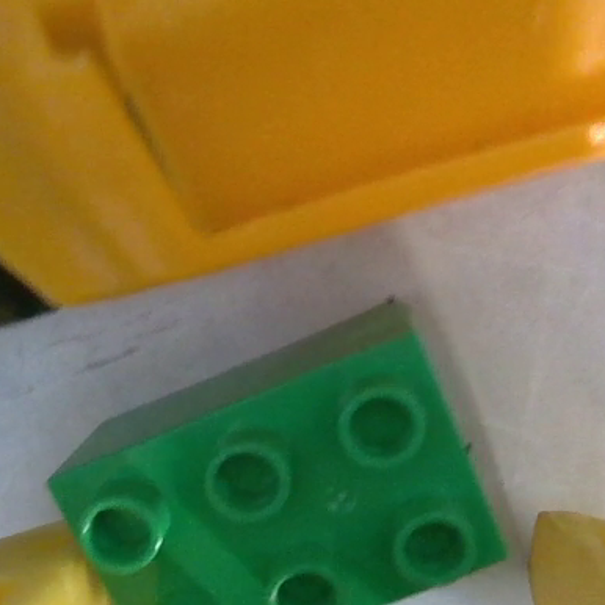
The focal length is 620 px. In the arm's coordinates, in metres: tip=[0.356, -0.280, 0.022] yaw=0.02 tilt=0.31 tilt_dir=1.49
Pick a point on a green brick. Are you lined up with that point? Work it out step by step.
Green brick: at (293, 494)
Where the gripper would land: (333, 545)
Offset right in the image ~ -0.006 m
Offset up in the image ~ 0.017 m
Image right, in the arm's axes = (cos(yaw), sin(yaw)) = (cos(0.02), sin(0.02)) = (1.000, 0.020)
Image up, in the arm's axes = (-sin(yaw), cos(yaw)) = (-0.020, 1.000)
Move = offset right * image right + offset up * image up = -0.006 * (1.000, 0.020) + 0.017 * (-0.020, 1.000) = (-0.006, 0.017) m
Goal = tip + move = (0.356, -0.280) + (-0.006, 0.017) = (0.350, -0.263) m
Distance to move = sqrt((-0.006)**2 + 0.017**2) = 0.018 m
Lined up (within 0.02 m)? 0.018 < 0.02, so yes
